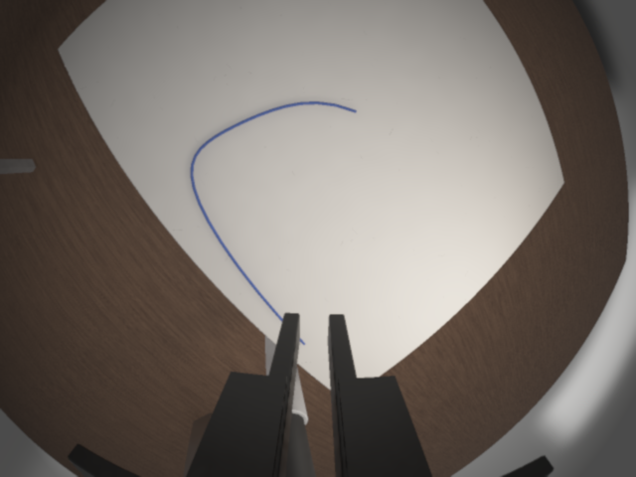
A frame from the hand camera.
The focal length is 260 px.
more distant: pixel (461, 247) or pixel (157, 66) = pixel (461, 247)
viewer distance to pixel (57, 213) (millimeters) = 815
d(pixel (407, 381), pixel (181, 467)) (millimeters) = 1975
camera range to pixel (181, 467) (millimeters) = 1321
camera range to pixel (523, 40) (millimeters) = 1055
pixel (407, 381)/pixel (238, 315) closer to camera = pixel (238, 315)
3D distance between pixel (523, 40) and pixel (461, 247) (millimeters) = 1989
